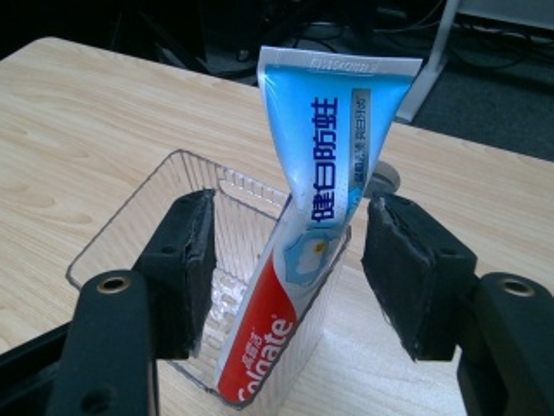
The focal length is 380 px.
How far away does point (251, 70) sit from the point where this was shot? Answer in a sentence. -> The camera sees point (251, 70) at a depth of 155.9 centimetres.
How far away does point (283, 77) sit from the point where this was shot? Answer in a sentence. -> The camera sees point (283, 77) at a depth of 12.1 centimetres.
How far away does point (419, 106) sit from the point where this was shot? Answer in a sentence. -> The camera sees point (419, 106) at a depth of 136.8 centimetres.
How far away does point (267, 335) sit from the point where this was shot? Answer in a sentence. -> The camera sees point (267, 335) at a depth of 16.2 centimetres.
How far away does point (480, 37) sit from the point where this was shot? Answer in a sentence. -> The camera sees point (480, 37) at a depth of 165.4 centimetres.
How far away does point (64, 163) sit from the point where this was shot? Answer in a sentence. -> The camera sees point (64, 163) at a depth of 37.8 centimetres.
